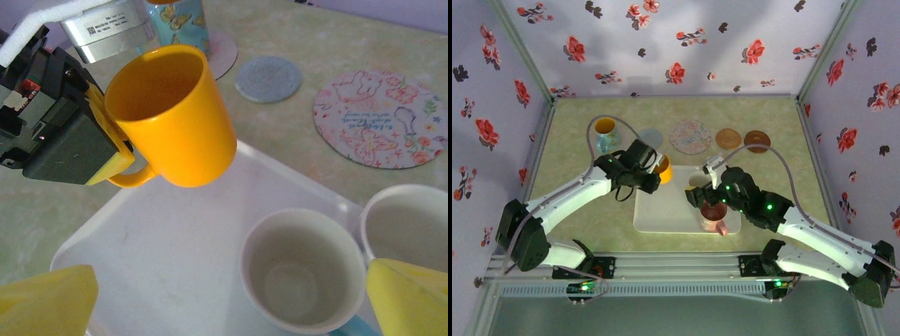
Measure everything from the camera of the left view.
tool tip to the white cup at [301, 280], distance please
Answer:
202 millimeters.
